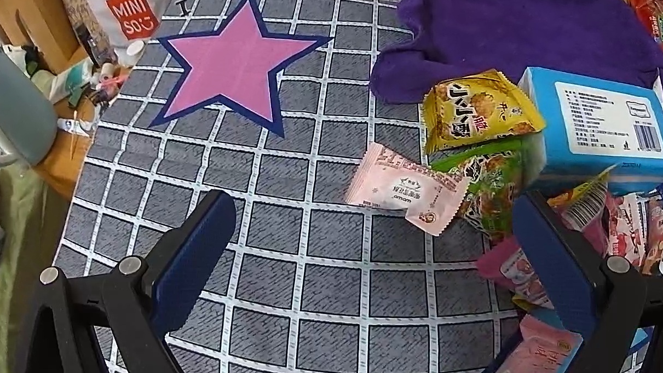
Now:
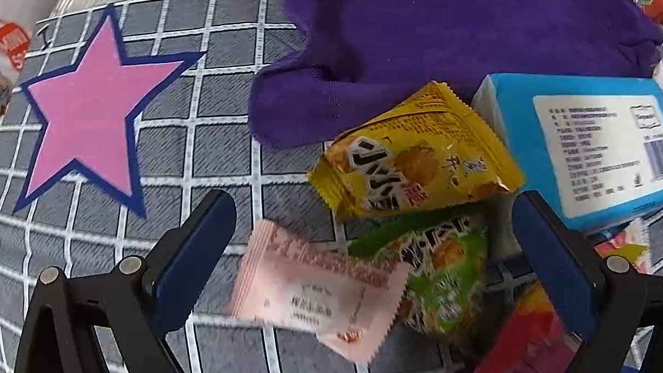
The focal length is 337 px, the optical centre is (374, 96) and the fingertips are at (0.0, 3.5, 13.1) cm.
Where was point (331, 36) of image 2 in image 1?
[428, 37]
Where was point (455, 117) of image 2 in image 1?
[506, 86]
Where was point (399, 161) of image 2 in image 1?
[473, 100]
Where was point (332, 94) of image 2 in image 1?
[430, 69]
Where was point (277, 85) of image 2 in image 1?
[393, 60]
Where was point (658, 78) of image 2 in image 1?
[656, 89]
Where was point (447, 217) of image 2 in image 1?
[497, 149]
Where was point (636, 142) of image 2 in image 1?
[628, 122]
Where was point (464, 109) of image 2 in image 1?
[512, 85]
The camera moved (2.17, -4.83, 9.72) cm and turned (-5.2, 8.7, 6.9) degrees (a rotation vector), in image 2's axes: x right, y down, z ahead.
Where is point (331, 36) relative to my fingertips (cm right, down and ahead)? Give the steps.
Same point in image 1: (428, 37)
Lens distortion: small
With the camera's turn undone = (428, 37) rotated by (5.2, -8.7, -6.9) degrees = (368, 3)
Parallax in x = 368 - 331 = 37 px
Pixels from centre = 368 - 374 = -6 px
Depth = (focal length * move right - pixels from centre * move ahead) / parallax = (337 * 2.17 - (-6) * 9.72) / 37 = (731.29 - (-58.32)) / 37 = 789.61 / 37 = 21.3 cm
Right of the camera = (x - centre x) * depth / focal length = (331 - 374) * 21.3 / 337 = -2.7 cm
Down from the camera = (y - centre y) * depth / focal length = (36 - 96) * 21.3 / 337 = -3.8 cm
Offset = (right, down, depth) - fingertips = (-2.7, -3.8, 21.3) - (0.0, 3.5, 13.1) = (-2.7, -7.3, 8.2) cm
Would closing now pinch that exact spot? no
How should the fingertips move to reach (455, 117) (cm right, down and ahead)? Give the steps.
Same point in image 1: (506, 86)
Lens distortion: small
With the camera's turn undone = (506, 86) rotated by (5.2, -8.7, -6.9) degrees = (447, 44)
Parallax in y = 44 - 117 = -73 px
Pixels from centre = 44 - 96 = -52 px
Depth = (focal length * move down - pixels from centre * move ahead) / parallax = (337 * (-4.83) - (-52) * 9.72) / (-73) = (-1627.71 - (-505.44)) / (-73) = -1122.27 / (-73) = 15.4 cm
Right of the camera = (x - centre x) * depth / focal length = (455 - 374) * 15.4 / 337 = 3.7 cm
Down from the camera = (y - centre y) * depth / focal length = (117 - 96) * 15.4 / 337 = 1.0 cm
Offset = (right, down, depth) - fingertips = (3.7, 1.0, 15.4) - (0.0, 3.5, 13.1) = (3.7, -2.5, 2.3) cm
Would closing now pinch that exact spot? no
